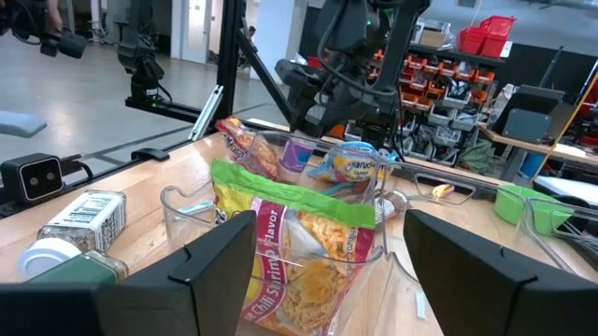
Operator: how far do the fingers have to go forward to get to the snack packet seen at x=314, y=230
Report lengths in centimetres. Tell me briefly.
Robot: Roughly 7 cm.
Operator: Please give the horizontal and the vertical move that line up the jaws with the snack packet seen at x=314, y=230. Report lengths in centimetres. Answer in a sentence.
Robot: Jog 0 cm to the left and 5 cm down.
